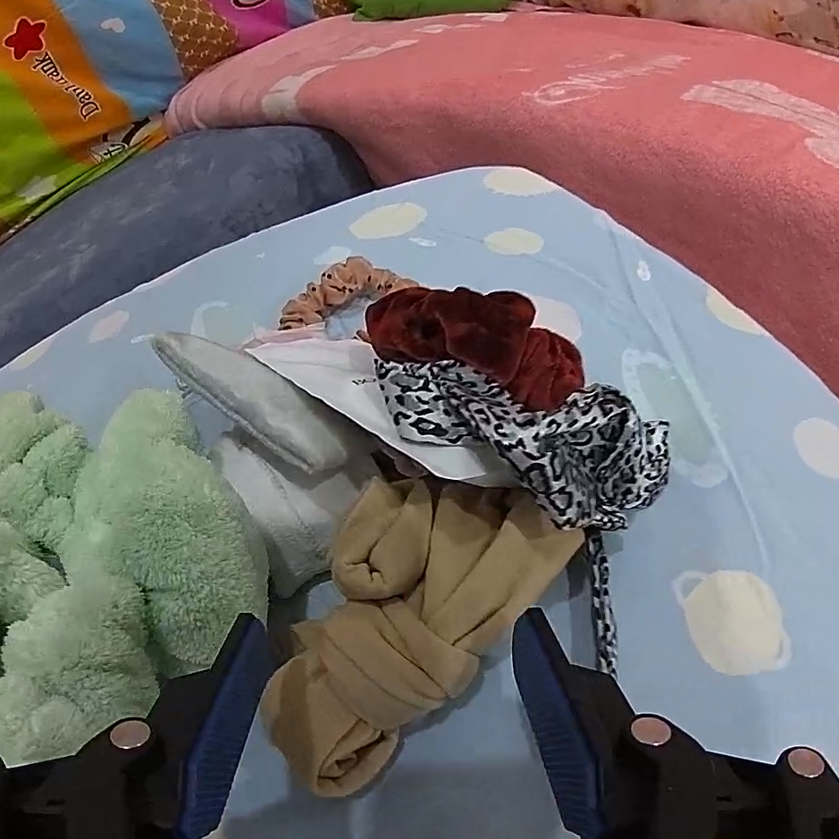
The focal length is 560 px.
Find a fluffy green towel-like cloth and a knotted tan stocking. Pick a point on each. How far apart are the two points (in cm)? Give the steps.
Fluffy green towel-like cloth: pixel (49, 568), depth ≈ 14.8 cm
Knotted tan stocking: pixel (417, 611), depth ≈ 13.9 cm
Difference across the image ≈ 11.3 cm
Depth difference = 14.8 - 13.9 = 0.9 cm
Distance = √(difference across the image² + depth difference²) = √(11.3² + 0.9²) = 11.3 cm
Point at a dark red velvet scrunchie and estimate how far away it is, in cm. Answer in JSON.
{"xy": [479, 334], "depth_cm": 14.3}
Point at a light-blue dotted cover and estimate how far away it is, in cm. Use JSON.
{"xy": [790, 530], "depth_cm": 15.5}
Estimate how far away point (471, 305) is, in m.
0.146
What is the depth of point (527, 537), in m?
0.141
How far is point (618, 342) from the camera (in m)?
0.223
